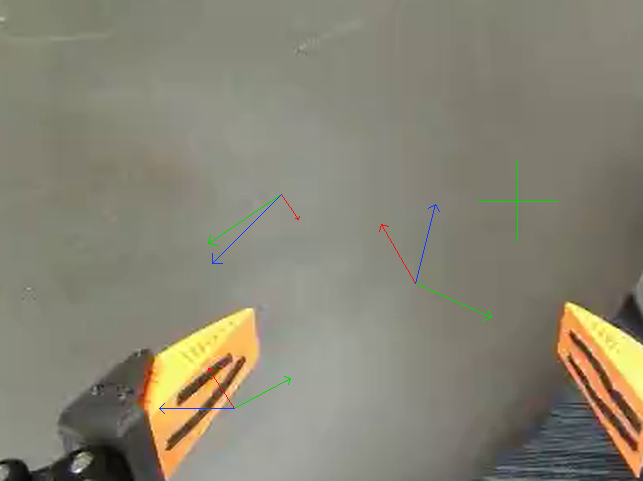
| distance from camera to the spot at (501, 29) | 20.7 cm. |
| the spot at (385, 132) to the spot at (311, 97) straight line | 4.9 cm. |
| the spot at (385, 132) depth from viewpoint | 22.6 cm. |
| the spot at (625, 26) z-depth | 23.2 cm. |
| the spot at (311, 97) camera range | 20.0 cm. |
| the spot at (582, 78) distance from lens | 24.9 cm. |
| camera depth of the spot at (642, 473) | 10.8 cm. |
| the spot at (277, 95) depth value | 19.5 cm. |
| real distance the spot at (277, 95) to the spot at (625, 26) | 23.7 cm. |
